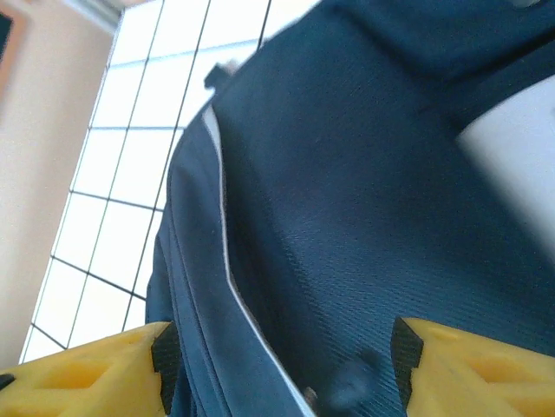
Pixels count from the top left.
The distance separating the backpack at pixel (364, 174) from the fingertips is 11 cm.
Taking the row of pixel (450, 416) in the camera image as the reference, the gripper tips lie above it.
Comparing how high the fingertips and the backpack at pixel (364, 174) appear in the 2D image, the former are lower.
